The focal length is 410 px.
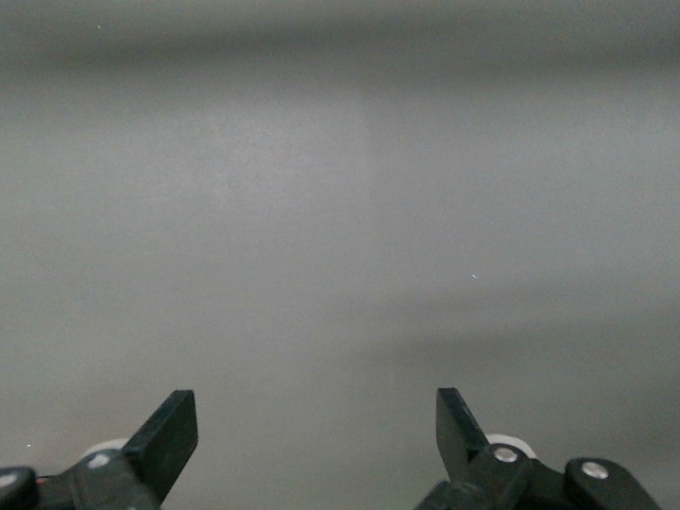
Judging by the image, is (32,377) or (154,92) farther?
(32,377)

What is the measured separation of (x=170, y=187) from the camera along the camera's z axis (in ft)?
1.914

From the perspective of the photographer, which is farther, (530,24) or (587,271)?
(587,271)

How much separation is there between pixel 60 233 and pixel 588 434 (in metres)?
0.850

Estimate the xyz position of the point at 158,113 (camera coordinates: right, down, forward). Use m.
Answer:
(-0.257, -0.204, 0.570)

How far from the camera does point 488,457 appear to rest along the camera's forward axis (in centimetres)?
10.5

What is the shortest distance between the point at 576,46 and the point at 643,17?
9.5 centimetres

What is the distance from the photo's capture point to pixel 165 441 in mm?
124

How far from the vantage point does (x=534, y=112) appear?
0.573 metres

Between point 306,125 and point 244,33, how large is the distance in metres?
0.149

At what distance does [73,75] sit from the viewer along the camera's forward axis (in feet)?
1.849

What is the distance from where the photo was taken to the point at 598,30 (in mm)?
560

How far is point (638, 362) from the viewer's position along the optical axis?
62.1 cm

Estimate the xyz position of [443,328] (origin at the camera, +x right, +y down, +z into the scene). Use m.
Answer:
(0.149, 0.103, 0.612)

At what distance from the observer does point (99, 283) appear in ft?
1.971

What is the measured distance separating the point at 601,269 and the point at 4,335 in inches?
35.09

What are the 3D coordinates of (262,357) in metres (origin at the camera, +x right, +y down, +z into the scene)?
(-0.120, 0.147, 0.616)

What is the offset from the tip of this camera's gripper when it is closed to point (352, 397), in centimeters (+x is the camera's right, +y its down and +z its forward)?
(2.4, 14.8, 46.1)

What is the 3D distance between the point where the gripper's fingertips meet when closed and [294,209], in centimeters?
44.8

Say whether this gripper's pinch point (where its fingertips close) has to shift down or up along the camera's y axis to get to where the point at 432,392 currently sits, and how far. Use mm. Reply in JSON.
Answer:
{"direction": "down", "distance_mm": 140}

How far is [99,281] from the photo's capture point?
0.600m

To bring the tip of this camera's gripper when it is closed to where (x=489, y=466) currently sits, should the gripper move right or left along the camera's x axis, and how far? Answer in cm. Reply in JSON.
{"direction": "right", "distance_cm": 4.6}

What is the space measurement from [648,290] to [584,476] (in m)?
0.648

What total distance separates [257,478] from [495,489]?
0.645 meters
